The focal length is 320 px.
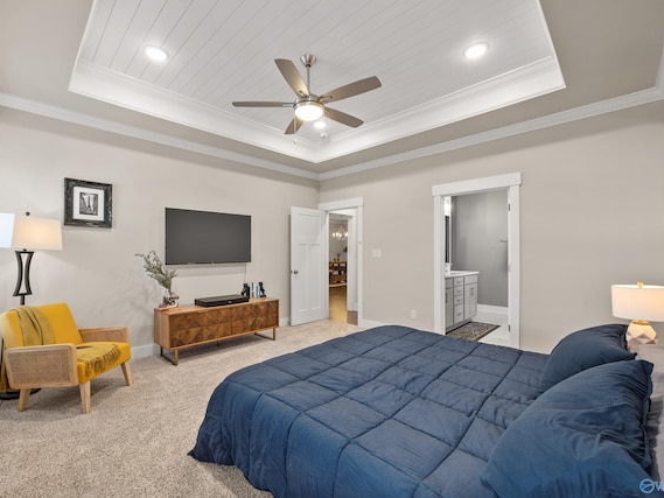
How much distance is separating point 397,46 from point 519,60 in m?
1.16

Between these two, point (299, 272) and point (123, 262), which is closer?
point (123, 262)

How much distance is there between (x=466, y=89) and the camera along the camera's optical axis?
347 cm

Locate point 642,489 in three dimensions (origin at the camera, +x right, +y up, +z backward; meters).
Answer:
(0.70, -0.54, -0.75)

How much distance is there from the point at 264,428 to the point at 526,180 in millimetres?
3764

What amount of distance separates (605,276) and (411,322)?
2220 millimetres

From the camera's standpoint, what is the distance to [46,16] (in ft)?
6.47

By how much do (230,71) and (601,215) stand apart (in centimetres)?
391

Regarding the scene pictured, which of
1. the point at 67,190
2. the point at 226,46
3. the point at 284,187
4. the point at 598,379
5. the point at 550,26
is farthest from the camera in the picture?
the point at 284,187

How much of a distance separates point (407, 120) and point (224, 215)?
2.76 m

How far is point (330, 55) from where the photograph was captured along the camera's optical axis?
9.18 feet

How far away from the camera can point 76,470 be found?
1.80m

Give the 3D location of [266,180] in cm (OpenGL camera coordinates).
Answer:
(-106, 110, -510)

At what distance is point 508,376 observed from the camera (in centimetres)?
190

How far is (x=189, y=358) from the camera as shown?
3.70m

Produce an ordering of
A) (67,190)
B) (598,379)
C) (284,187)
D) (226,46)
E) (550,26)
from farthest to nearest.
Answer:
(284,187) → (67,190) → (226,46) → (550,26) → (598,379)

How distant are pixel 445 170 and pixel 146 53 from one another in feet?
11.8

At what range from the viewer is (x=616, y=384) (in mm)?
1136

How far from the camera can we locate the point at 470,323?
5767mm

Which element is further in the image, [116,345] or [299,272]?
[299,272]

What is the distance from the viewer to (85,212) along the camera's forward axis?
3316 millimetres

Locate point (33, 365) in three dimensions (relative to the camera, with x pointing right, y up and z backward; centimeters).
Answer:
(-226, -88, -233)

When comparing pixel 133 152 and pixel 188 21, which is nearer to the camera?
pixel 188 21
